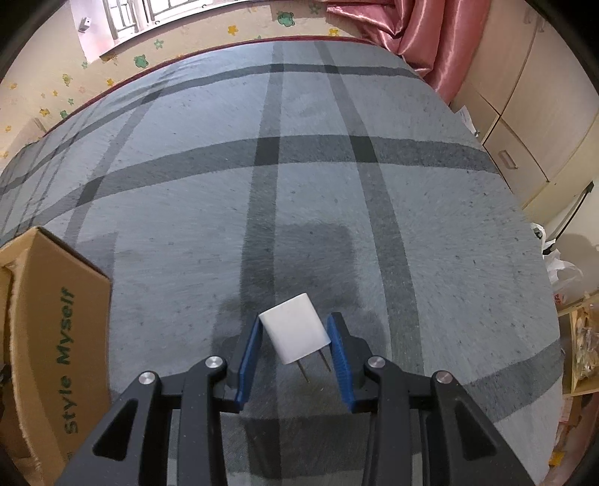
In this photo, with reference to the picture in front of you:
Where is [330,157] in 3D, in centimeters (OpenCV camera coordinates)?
(4.0, -11.6, 24.4)

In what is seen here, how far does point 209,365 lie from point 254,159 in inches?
9.20

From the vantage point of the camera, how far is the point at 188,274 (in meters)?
0.191

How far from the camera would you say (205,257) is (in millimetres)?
198

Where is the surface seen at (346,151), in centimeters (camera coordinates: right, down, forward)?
(6.0, -12.8, 24.8)

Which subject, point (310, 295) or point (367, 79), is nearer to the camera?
point (310, 295)

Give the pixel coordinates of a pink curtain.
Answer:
[404,33]

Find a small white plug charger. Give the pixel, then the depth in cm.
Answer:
[295,332], 10.9 cm

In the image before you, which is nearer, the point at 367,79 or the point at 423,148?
the point at 423,148

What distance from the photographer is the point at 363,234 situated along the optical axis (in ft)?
0.658

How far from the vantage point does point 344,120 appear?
0.909ft

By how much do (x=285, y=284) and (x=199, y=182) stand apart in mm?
156

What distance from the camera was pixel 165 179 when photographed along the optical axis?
24.4 centimetres

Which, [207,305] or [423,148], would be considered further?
[423,148]

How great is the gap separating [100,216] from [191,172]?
0.150m

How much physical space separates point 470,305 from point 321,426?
0.166 m

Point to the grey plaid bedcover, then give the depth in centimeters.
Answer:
(318, 186), 22.6 centimeters

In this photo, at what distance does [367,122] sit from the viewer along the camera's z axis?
0.276m

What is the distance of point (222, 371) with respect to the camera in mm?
71

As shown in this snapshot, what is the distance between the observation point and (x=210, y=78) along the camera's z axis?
367 millimetres
